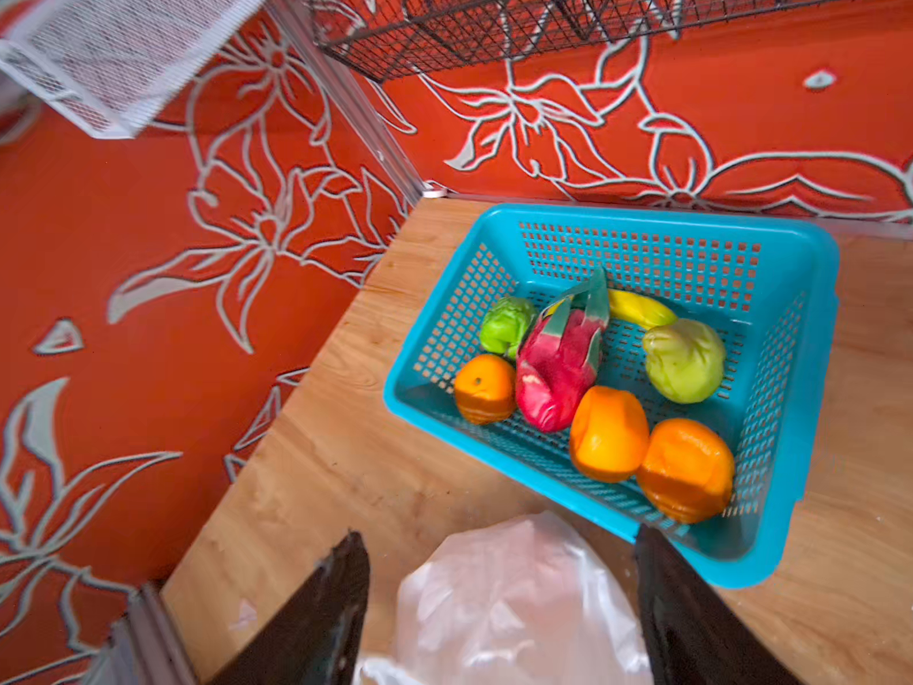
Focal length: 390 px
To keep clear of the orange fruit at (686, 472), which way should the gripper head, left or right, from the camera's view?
left

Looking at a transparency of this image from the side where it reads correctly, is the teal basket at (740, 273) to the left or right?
right

